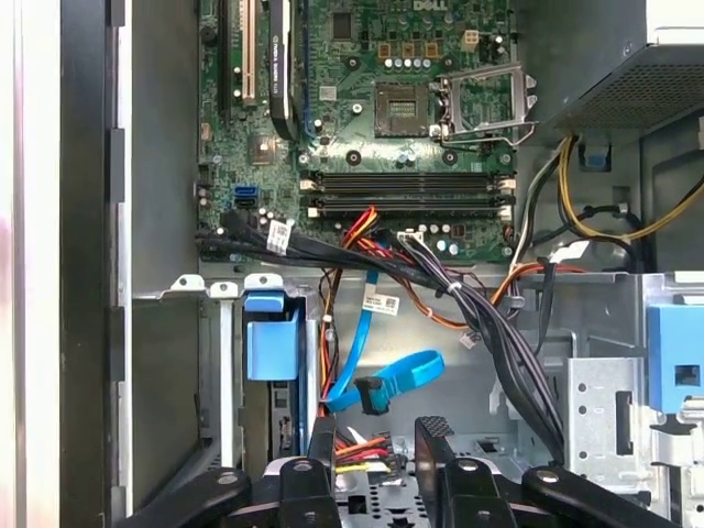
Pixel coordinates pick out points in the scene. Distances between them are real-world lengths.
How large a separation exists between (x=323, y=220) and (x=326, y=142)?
0.200 ft

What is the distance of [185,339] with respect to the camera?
31.9 centimetres

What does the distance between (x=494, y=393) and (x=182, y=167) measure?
0.26 metres

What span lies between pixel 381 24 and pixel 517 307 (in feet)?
0.80

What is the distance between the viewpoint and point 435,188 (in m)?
0.33

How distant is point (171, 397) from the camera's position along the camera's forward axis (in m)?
0.28

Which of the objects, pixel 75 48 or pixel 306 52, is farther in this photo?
pixel 306 52

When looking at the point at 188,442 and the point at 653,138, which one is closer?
the point at 188,442

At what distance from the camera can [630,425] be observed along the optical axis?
0.19 m

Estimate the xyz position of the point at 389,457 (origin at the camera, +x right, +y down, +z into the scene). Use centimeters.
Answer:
(2.1, 9.5, 22.0)

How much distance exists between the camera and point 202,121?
341mm

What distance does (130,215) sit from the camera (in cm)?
18.7

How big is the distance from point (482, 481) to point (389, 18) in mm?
345

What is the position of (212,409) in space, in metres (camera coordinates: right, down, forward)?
(-0.109, 0.113, 0.349)

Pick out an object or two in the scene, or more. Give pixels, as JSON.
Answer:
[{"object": "blue flat wire", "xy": [387, 378]}]

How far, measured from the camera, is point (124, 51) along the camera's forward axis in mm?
188

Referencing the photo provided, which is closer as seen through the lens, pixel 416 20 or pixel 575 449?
pixel 575 449

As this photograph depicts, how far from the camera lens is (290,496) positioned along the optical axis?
0.10 m
